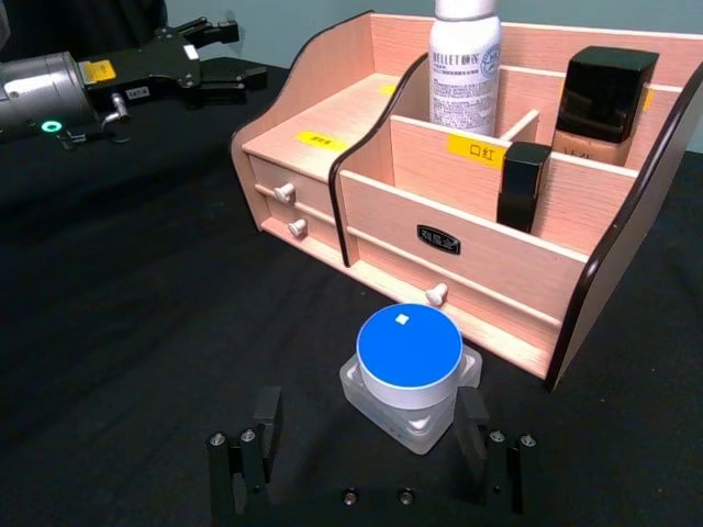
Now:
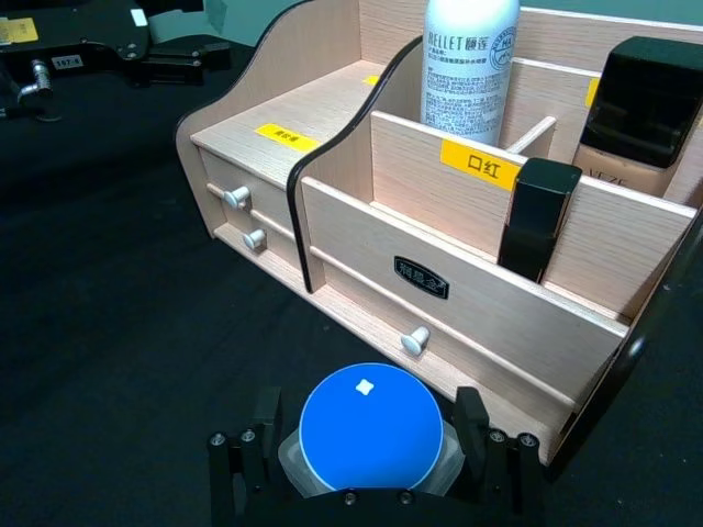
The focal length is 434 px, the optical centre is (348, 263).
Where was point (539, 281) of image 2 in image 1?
[527, 233]
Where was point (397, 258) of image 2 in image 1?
[419, 226]
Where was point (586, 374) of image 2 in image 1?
[565, 297]
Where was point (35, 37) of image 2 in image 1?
[113, 75]
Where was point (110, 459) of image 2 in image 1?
[204, 398]
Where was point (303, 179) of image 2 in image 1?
[341, 172]
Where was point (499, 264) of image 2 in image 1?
[496, 222]
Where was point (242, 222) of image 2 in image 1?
[284, 215]
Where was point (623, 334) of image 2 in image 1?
[585, 260]
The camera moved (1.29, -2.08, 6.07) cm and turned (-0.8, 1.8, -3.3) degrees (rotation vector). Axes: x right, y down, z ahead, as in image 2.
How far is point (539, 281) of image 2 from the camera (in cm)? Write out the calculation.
Same point in image 1: (527, 233)
Lens distortion: small
Without the rotation = (527, 233) rotated by (0.8, -1.8, 3.3) degrees = (513, 237)
Parallax in y = 237 - 281 = -44 px
Pixels from centre = 237 - 263 = -26 px
Depth = (focal length · move down - pixels from centre · move ahead) / parallax = (434 · (-2.08) - (-26) · 6.07) / (-44) = (-902.72 - (-157.82)) / (-44) = -744.9 / (-44) = 16.9 cm
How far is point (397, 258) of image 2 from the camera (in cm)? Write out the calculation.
Same point in image 1: (419, 226)
Lens distortion: small
Without the rotation = (419, 226) rotated by (0.8, -1.8, 3.3) degrees = (407, 224)
Parallax in y = 224 - 258 = -34 px
Pixels from centre = 224 - 263 = -39 px
Depth = (focal length · move down - pixels from centre · move ahead) / parallax = (434 · (-2.08) - (-39) · 6.07) / (-34) = (-902.72 - (-236.73)) / (-34) = -665.99 / (-34) = 19.6 cm
